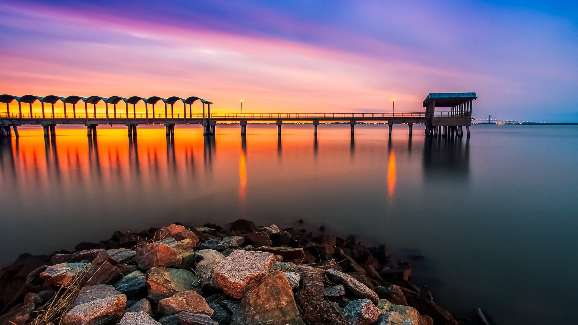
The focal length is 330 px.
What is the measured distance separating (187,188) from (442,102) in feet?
155

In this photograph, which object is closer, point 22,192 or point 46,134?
point 22,192

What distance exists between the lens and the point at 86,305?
13.2ft

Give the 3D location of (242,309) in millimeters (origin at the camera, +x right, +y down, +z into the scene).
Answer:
(-594, 1898, 4226)

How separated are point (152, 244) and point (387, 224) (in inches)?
297

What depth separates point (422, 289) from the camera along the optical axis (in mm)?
6537

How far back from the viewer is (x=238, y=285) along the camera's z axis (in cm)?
446

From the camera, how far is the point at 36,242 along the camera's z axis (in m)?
9.08

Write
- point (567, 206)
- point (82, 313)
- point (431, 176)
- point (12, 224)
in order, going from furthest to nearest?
point (431, 176) > point (567, 206) > point (12, 224) > point (82, 313)

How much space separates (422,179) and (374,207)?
7.42 m

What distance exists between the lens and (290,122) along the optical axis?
191 feet

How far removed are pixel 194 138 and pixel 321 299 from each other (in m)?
67.7

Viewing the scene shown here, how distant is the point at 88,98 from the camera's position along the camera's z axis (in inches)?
2221

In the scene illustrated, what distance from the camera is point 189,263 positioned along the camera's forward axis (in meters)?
5.86

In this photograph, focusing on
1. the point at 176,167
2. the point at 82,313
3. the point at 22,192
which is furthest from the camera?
the point at 176,167

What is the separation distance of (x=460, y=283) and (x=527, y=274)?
5.71 feet

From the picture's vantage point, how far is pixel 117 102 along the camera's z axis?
58.4m

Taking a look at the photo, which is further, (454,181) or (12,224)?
(454,181)

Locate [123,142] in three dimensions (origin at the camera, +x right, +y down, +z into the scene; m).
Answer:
(-26.98, -3.23, 53.12)

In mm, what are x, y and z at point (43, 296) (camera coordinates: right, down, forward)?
(-3524, 1924, 4660)

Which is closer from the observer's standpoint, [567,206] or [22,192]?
[567,206]

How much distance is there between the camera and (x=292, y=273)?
4985mm

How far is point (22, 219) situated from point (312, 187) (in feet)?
38.9
